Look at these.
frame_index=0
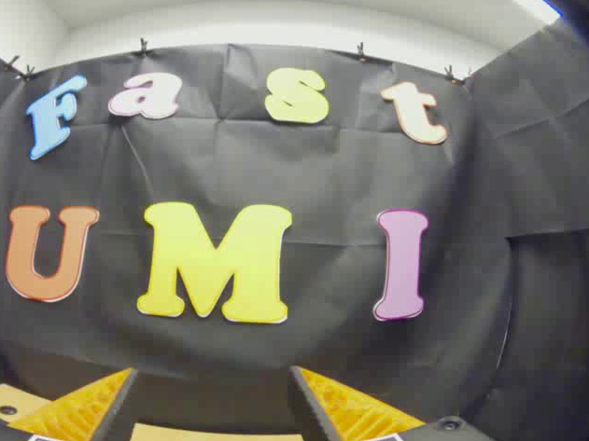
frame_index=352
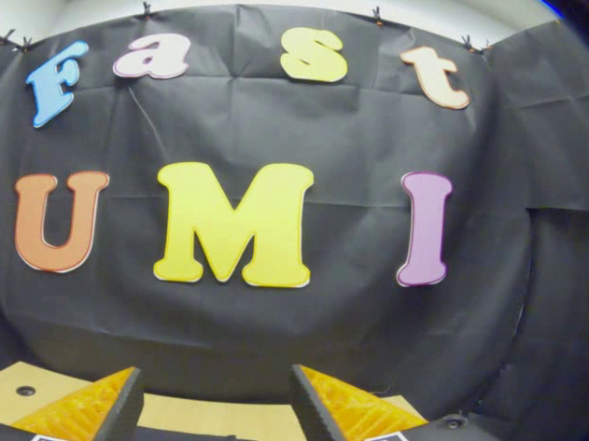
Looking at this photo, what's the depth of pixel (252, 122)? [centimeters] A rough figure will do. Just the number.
75
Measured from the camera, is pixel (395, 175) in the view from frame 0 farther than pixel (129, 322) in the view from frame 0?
yes
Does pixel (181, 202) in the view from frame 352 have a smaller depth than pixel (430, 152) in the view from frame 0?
yes
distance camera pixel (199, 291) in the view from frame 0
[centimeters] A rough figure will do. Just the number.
63
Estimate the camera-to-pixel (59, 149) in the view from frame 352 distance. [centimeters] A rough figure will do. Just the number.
64
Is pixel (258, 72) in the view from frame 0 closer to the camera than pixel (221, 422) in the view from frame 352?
no
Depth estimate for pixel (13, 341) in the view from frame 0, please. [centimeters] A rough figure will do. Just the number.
45
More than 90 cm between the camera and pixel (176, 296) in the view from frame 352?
no
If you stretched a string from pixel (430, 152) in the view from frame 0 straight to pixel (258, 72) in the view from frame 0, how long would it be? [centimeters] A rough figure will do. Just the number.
61
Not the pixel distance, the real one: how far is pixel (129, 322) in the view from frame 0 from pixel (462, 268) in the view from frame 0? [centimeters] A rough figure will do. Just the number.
92
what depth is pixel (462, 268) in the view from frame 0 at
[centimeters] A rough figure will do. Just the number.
80
